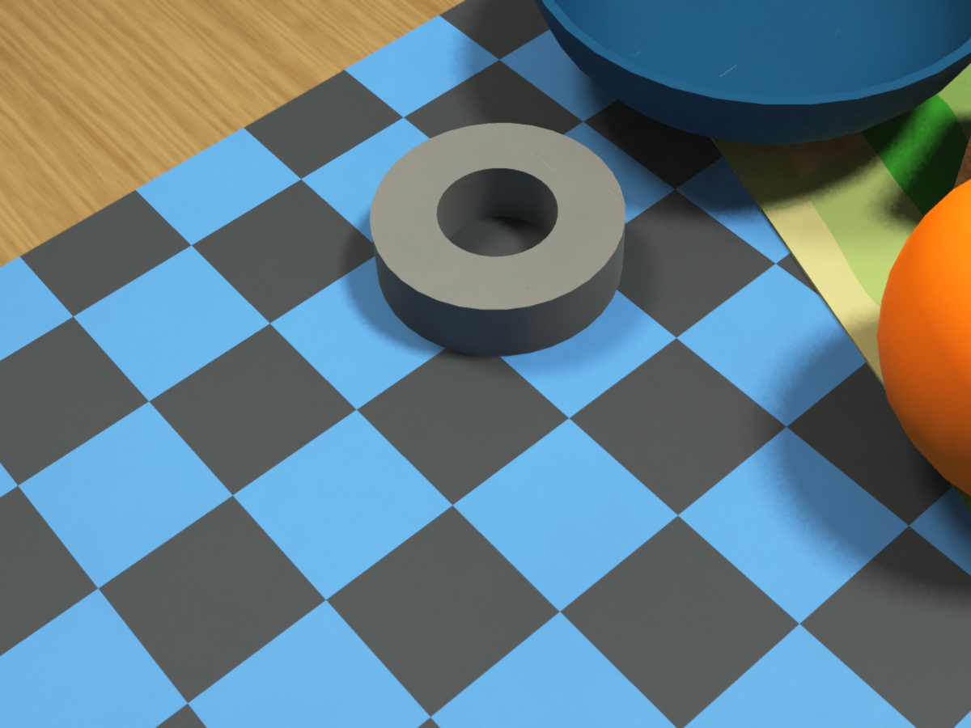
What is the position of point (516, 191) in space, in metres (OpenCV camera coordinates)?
(0.009, -0.047, 0.383)

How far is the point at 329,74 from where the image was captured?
5.923 feet

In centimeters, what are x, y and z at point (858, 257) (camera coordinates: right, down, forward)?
(10.1, -2.9, 37.7)

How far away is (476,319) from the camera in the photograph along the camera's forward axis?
1.151 feet

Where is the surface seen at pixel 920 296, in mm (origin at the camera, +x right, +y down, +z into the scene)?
(92, -14, 296)

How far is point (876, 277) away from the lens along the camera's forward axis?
0.372 metres

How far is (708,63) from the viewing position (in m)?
0.420

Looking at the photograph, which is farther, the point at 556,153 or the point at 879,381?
the point at 556,153

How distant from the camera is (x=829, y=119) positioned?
36.1cm

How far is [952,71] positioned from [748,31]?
0.259 feet

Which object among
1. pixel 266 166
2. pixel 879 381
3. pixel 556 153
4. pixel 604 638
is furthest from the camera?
pixel 266 166

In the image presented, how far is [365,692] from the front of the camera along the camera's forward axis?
1.008 ft

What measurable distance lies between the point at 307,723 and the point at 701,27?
24.6 centimetres

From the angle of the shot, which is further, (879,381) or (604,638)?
(879,381)

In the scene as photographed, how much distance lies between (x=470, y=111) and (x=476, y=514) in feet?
0.461

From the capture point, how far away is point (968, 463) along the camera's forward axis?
0.295m

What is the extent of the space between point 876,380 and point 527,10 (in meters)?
0.173

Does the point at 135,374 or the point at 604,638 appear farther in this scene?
the point at 135,374

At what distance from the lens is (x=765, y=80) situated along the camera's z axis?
1.361 ft

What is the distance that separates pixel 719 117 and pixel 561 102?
7.0 cm

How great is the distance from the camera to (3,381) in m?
0.363

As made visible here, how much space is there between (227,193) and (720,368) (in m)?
0.150

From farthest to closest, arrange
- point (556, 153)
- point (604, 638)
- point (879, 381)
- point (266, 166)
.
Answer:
point (266, 166) → point (556, 153) → point (879, 381) → point (604, 638)
